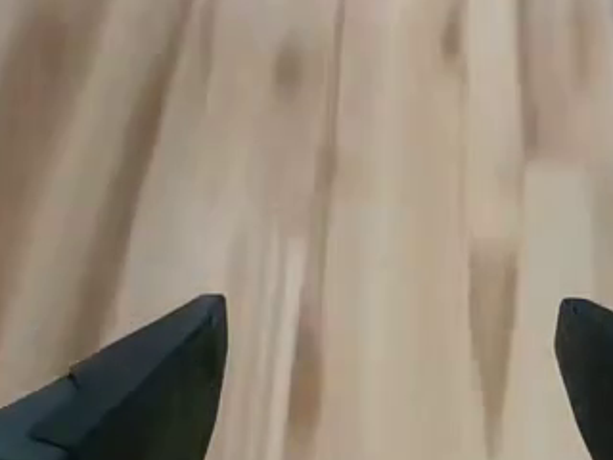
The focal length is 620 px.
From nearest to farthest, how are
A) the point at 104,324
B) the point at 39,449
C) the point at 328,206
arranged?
the point at 39,449
the point at 104,324
the point at 328,206

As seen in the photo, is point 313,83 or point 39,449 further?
point 313,83

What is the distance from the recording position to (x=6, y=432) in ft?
0.207

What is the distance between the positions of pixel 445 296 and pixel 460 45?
19.4cm

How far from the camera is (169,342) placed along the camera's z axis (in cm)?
8.5

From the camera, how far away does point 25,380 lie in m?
0.288

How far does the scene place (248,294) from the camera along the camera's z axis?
328 mm

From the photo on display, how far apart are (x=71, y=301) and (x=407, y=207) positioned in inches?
7.53

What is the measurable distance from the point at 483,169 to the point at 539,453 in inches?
6.88

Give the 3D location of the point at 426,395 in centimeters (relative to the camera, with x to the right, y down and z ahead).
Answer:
(6.4, 8.8, 32.6)

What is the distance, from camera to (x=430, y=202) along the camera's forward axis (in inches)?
14.85

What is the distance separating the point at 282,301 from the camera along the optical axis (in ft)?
1.084

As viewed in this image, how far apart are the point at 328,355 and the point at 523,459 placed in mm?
118

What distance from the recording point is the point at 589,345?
92mm

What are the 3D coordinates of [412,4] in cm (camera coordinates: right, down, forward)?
(7.8, -16.4, 44.3)

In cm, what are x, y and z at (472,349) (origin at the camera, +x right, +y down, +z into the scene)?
(9.3, 6.7, 34.3)

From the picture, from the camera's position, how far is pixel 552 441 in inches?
13.04

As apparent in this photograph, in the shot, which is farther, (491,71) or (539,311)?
(491,71)

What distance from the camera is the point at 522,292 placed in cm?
36.6

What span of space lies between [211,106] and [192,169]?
44 millimetres

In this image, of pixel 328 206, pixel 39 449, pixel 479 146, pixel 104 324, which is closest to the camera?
pixel 39 449

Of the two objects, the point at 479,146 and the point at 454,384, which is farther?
the point at 479,146

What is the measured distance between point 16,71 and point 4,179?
0.067 metres
